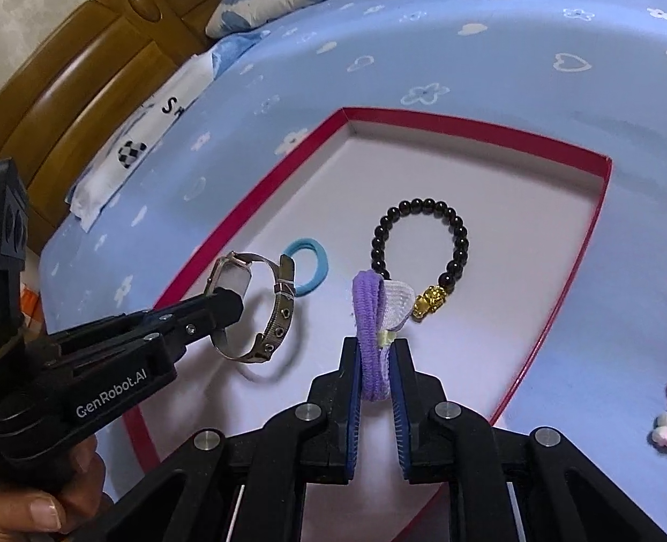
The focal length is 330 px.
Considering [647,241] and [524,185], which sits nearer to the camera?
[647,241]

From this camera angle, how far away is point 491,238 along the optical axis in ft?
0.519

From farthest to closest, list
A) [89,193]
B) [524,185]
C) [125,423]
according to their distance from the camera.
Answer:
1. [89,193]
2. [125,423]
3. [524,185]

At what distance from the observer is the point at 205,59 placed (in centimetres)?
71.7

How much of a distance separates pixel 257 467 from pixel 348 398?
0.033 metres

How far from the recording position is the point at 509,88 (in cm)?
20.8

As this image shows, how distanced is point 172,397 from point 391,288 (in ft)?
0.578

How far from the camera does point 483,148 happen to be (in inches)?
7.12

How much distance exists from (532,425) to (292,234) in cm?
19.0

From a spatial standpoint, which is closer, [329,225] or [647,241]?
[647,241]

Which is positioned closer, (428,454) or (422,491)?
(428,454)

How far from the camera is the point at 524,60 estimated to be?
0.217 m

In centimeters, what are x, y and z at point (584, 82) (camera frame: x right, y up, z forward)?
(19.5, 15.1, 17.2)

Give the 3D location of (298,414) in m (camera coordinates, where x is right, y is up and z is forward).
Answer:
(-0.009, -0.035, 0.076)

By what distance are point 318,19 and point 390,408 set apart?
31.07 inches

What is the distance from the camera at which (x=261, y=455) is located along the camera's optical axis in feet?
0.203

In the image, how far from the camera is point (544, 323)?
0.403 feet

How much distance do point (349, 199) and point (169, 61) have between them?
116.9 centimetres

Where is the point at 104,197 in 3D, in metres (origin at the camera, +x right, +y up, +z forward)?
(-0.536, 0.163, 0.616)

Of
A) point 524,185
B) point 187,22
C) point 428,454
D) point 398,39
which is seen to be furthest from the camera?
point 187,22

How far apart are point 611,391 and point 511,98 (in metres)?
0.215

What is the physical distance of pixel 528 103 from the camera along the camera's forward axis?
0.627 feet

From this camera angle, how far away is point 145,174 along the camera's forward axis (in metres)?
0.556
